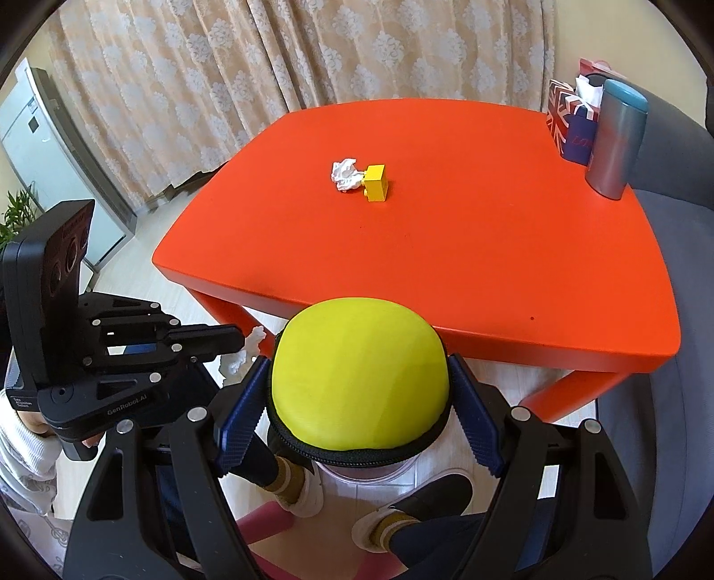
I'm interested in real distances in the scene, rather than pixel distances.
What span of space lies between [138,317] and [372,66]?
1285 millimetres

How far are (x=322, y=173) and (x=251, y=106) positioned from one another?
1.096m

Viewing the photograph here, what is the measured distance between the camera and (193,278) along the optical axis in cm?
31.1

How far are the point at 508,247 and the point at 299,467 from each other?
56.1 cm

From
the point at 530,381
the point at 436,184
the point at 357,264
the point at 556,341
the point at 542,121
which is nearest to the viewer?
the point at 556,341

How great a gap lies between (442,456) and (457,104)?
772 mm

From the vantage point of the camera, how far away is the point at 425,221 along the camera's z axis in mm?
272

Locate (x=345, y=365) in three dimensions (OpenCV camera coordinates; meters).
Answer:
(-0.004, 0.028, 0.098)

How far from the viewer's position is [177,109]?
3.270 ft

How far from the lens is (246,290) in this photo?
0.271 meters

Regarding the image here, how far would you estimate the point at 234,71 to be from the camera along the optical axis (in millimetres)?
870

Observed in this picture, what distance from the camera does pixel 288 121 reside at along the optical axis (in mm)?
559

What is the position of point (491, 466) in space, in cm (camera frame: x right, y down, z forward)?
(4.0, 5.3, 6.2)

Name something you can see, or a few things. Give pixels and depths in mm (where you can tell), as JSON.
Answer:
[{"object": "round yellow zip case", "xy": [359, 370], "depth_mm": 97}, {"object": "bin", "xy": [372, 475]}]

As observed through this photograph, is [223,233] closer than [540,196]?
No

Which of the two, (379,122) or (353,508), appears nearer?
(379,122)

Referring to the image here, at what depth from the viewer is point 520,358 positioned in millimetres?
198

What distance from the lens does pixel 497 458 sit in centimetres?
6.0
